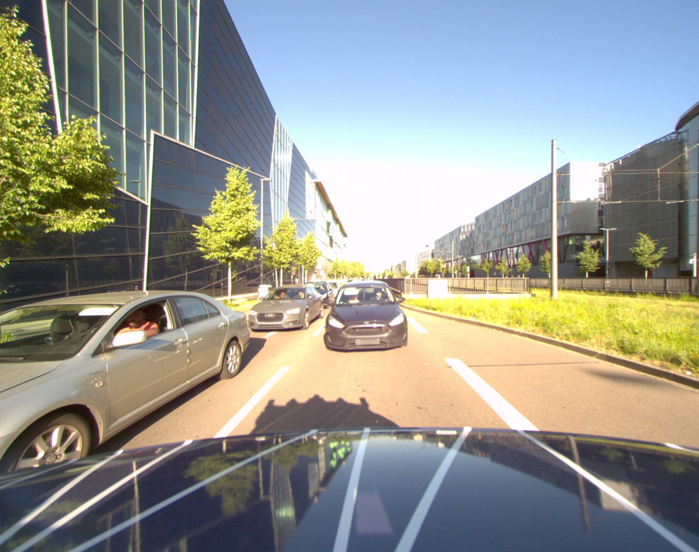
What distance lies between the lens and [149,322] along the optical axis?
3824 millimetres

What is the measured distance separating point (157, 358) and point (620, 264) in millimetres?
73473

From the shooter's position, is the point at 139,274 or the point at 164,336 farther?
the point at 139,274

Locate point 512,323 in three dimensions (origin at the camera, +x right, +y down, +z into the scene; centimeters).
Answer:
(517, 150, 902)

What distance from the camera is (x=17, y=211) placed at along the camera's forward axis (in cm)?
681

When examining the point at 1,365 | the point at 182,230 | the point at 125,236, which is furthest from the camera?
the point at 182,230

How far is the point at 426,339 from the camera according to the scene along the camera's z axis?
7.74 meters

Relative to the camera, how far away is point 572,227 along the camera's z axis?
211 feet

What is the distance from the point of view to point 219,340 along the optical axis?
4576 mm

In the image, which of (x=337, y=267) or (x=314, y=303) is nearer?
(x=314, y=303)

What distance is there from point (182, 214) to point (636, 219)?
6781 cm

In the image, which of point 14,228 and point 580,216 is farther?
point 580,216

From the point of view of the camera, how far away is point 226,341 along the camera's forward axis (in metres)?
4.77

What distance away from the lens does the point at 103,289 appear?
45.9 ft

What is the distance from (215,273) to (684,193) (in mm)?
62972

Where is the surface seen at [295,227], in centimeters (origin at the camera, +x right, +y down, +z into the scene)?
(-452, -420, 2612)

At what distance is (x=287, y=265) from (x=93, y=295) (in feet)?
43.4

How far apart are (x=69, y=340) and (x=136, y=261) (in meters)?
14.4

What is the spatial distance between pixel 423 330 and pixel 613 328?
5033 millimetres

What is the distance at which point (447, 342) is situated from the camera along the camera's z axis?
735cm

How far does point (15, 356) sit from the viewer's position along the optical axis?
134 inches

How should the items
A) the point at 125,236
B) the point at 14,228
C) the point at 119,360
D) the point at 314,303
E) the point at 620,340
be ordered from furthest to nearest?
the point at 125,236
the point at 314,303
the point at 14,228
the point at 620,340
the point at 119,360

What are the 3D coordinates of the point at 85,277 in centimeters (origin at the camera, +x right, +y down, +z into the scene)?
(-1093, 5, 1312)
